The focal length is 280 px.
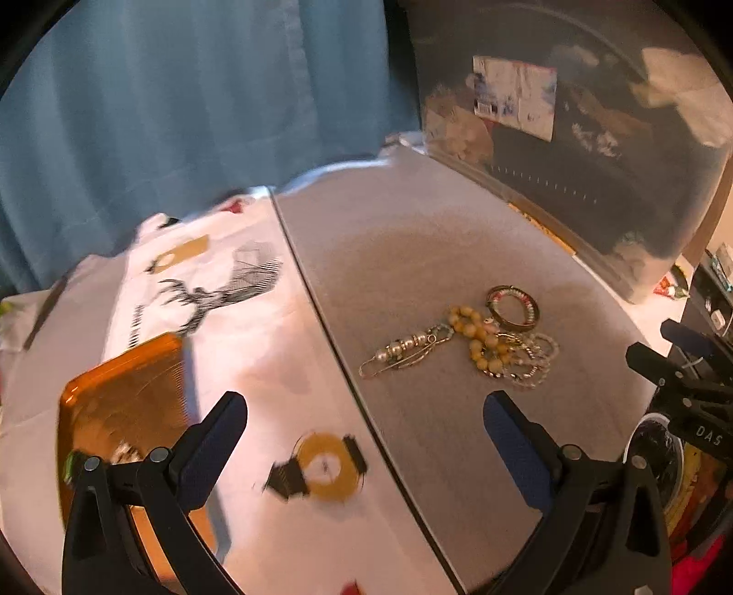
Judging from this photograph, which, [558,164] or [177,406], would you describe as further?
[558,164]

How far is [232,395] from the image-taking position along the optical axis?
9.6cm

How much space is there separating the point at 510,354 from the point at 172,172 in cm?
56.3

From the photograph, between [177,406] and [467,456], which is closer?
[467,456]

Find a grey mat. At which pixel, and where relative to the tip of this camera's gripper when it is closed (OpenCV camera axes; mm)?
[412,256], offset (60, -102, 209)

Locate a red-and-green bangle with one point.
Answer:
(513, 308)

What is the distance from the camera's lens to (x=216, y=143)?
388 mm

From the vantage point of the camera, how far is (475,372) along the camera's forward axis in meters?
0.235

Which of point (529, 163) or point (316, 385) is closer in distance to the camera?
point (316, 385)

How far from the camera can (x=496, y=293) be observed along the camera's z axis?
0.291m

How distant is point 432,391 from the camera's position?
0.745 ft

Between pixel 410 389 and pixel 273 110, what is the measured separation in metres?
0.455

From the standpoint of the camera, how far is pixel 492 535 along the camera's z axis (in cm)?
14.2

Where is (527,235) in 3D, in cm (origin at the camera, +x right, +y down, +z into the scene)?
(23.3, -10.8, 34.4)

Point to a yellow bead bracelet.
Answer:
(479, 338)

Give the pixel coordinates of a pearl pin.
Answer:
(403, 350)

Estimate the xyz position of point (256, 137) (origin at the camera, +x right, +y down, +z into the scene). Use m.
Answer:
(-0.183, -0.294, 0.387)

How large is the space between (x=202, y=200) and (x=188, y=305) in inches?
9.96

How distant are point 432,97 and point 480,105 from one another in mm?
152

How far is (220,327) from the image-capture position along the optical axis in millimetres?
287

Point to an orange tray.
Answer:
(124, 412)

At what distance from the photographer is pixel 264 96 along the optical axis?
13.12 inches
